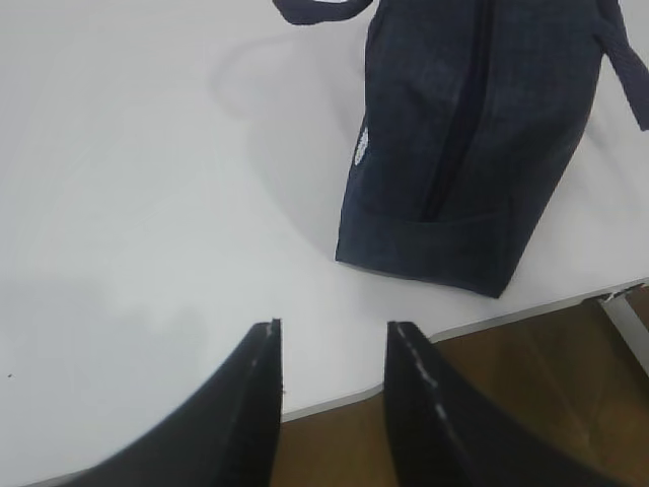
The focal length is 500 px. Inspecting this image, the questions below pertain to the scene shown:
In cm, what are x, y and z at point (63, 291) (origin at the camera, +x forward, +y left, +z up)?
(37.9, 19.7, -4.8)

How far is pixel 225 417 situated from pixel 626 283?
376 millimetres

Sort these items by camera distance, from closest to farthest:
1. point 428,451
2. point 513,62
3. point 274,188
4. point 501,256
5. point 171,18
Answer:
1. point 428,451
2. point 513,62
3. point 501,256
4. point 274,188
5. point 171,18

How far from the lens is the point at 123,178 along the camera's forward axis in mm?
445

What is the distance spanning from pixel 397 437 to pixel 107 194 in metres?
0.394

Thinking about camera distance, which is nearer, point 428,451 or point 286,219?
point 428,451

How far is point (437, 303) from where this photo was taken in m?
0.365

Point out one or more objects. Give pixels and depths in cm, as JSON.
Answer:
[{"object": "bench", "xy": [133, 203], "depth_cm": 42.8}]

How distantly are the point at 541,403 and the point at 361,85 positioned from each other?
827mm

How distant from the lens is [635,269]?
0.375 metres

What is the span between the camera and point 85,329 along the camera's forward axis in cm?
36.1

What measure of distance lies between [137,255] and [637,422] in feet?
3.448

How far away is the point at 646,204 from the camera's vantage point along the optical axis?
16.10 inches

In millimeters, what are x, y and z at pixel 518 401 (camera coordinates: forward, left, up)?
(1031, -397, -356)

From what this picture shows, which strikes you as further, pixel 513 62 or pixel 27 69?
pixel 27 69

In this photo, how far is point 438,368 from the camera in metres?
0.093

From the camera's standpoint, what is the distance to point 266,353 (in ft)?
0.323

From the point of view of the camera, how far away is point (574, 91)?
0.241 meters
